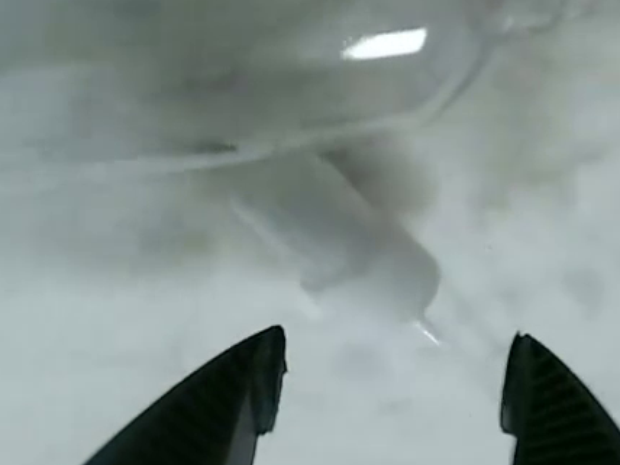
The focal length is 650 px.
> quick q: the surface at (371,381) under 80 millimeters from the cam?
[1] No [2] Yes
[1] No
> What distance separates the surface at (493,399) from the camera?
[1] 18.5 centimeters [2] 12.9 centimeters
[1] 18.5 centimeters
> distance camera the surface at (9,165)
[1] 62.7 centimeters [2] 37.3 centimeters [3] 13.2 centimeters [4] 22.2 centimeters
[3] 13.2 centimeters
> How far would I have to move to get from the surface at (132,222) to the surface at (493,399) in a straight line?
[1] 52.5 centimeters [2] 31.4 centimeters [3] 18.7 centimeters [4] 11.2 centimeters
[4] 11.2 centimeters
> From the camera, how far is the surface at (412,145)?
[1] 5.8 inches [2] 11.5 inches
[1] 5.8 inches
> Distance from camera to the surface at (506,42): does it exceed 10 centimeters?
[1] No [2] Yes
[2] Yes
